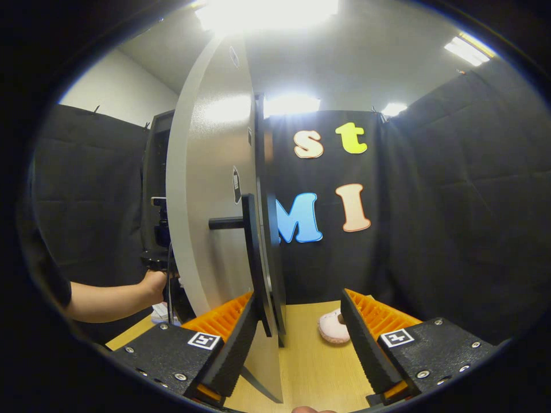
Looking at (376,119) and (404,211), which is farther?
(376,119)

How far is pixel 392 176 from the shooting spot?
0.899 metres

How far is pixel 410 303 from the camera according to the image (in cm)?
66.4

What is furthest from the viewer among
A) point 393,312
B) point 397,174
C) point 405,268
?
point 397,174

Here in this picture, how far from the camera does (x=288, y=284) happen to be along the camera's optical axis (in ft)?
2.857

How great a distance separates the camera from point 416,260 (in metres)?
0.686

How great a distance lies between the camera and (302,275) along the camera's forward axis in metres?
0.877

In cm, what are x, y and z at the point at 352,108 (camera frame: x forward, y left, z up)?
(120.1, -59.8, 92.1)

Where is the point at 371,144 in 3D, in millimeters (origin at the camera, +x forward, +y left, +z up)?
(1000, -604, 460)

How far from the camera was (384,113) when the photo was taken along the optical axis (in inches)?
41.39

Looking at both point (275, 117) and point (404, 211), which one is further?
point (275, 117)

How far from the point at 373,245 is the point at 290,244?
0.455 meters

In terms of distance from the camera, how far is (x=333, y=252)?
0.888 meters

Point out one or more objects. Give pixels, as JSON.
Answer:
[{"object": "open cabinet door", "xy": [206, 201]}]

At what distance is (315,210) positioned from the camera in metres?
0.939

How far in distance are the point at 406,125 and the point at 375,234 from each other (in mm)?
778

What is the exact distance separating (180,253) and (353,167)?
1.054 metres

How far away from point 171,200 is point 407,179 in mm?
1062
